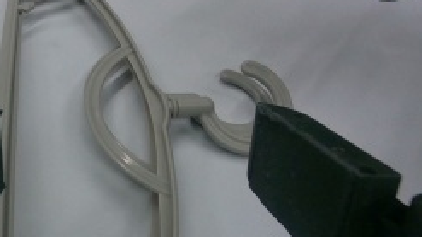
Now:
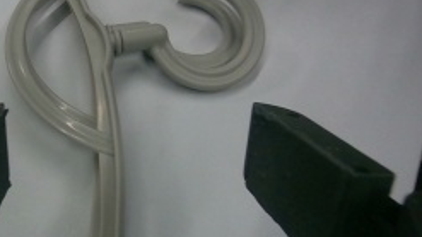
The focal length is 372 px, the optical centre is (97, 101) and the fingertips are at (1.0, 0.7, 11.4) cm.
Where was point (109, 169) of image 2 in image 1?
[167, 206]
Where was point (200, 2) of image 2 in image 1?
[239, 82]
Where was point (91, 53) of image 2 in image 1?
[152, 114]
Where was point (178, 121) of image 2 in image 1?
[219, 177]
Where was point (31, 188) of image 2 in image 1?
[97, 218]
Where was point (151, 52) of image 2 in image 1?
[199, 118]
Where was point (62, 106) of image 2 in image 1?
[123, 150]
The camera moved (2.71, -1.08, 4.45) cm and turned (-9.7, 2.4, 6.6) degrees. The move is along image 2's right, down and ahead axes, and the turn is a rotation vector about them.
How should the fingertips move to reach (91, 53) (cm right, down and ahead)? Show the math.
In image 1: (152, 114)
Lens distortion: small
With the camera's turn undone = (152, 114) rotated by (9.7, -2.4, -6.6) degrees = (134, 45)
Shift in x = 134 − 91 = 43 px
Pixels from centre = 134 − 97 = 37 px
Depth = (focal length × move right − pixels from centre × move ahead) / shift = (372 × 2.71 − 37 × 4.45) / 43 = (1008.12 − 164.65) / 43 = 843.47 / 43 = 19.6 cm
Right of the camera = (x − centre x) × depth / focal length = (91 − 97) × 19.6 / 372 = -0.3 cm
Down from the camera = (y − centre y) × depth / focal length = (53 − 101) × 19.6 / 372 = -2.5 cm
Offset = (right, down, depth) − fingertips = (-0.3, -2.5, 19.6) − (1.0, 0.7, 11.4) = (-1.3, -3.2, 8.2) cm
Between the fingers? no
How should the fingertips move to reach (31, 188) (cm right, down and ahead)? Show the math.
In image 1: (97, 218)
Lens distortion: small
With the camera's turn undone = (97, 218) rotated by (9.7, -2.4, -6.6) degrees = (91, 152)
Shift in x = 91 − 31 = 60 px
Pixels from centre = 91 − 97 = -6 px
Depth = (focal length × move right − pixels from centre × move ahead) / shift = (372 × 2.71 − (-6) × 4.45) / 60 = (1008.12 − (-26.7)) / 60 = 1034.82 / 60 = 17.2 cm
Right of the camera = (x − centre x) × depth / focal length = (31 − 97) × 17.2 / 372 = -3.1 cm
Down from the camera = (y − centre y) × depth / focal length = (188 − 101) × 17.2 / 372 = 4.0 cm
Offset = (right, down, depth) − fingertips = (-3.1, 4.0, 17.2) − (1.0, 0.7, 11.4) = (-4.1, 3.3, 5.8) cm
Between the fingers? no
